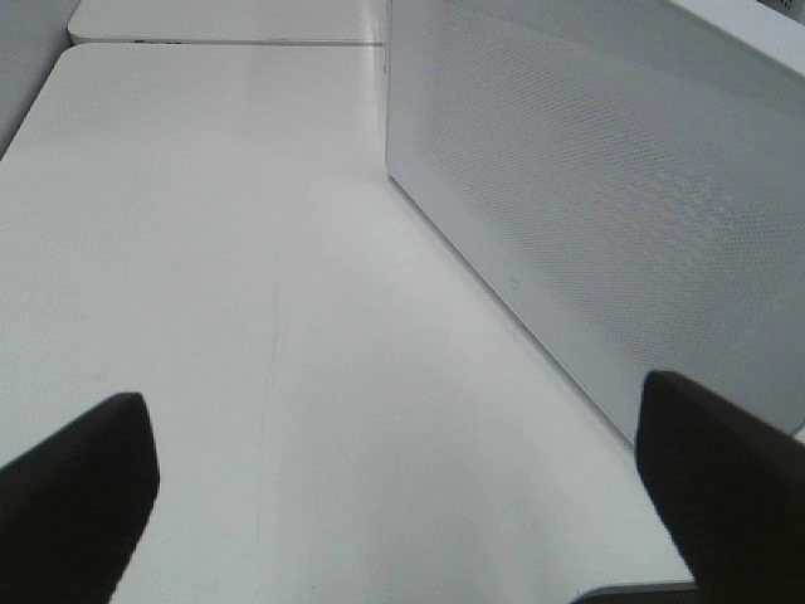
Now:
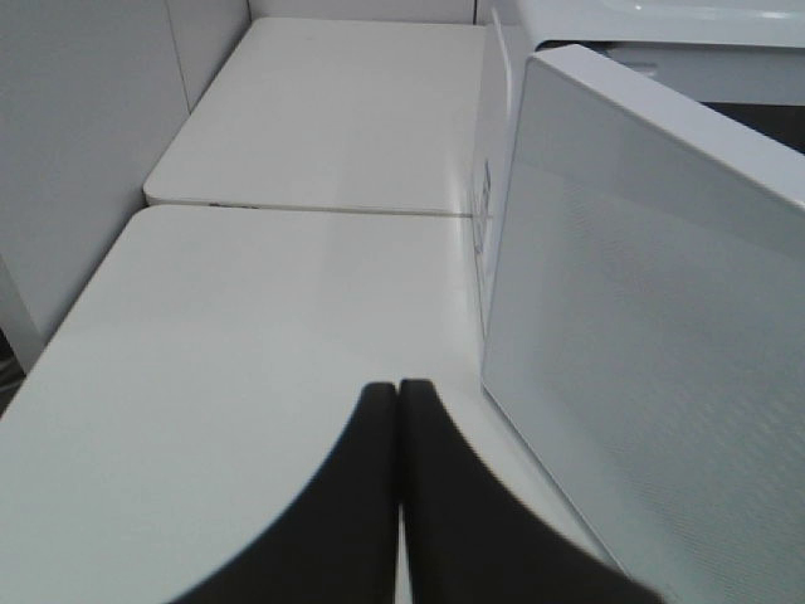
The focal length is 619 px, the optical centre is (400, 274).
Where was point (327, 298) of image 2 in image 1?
[253, 117]
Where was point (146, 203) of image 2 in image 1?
[72, 42]
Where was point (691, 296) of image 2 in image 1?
[512, 40]
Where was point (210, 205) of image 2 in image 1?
[135, 42]
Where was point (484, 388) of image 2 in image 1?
[390, 175]
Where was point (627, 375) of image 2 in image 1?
[480, 123]
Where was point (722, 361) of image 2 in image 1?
[533, 87]
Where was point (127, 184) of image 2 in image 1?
[51, 23]
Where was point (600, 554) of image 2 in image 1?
[475, 281]
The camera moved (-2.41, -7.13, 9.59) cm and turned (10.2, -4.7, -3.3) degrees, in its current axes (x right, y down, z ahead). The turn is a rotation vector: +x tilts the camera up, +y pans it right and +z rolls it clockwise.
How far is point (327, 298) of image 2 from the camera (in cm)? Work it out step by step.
Match in image 1: (253, 117)
Lens distortion: small
With the camera's turn undone = (253, 117) rotated by (-10.2, 4.7, 3.3) degrees = (315, 226)
Disparity in y = 226 - 298 = -72 px
Pixels from centre = 226 - 274 = -48 px
Depth = (focal length * move down - pixels from centre * move ahead) / disparity = (619 * (-7.13) - (-48) * 9.59) / (-72) = (-4413.47 - (-460.32)) / (-72) = -3953.15 / (-72) = 54.9 cm
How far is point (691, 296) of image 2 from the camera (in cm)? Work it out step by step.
Match in image 1: (512, 40)
Lens distortion: small
With the camera's turn undone = (512, 40) rotated by (-10.2, 4.7, 3.3) degrees = (569, 164)
Disparity in y = 164 - 296 = -132 px
Pixels from centre = 164 - 274 = -110 px
Depth = (focal length * move down - pixels from centre * move ahead) / disparity = (619 * (-7.13) - (-110) * 9.59) / (-132) = (-4413.47 - (-1054.9)) / (-132) = -3358.57 / (-132) = 25.4 cm
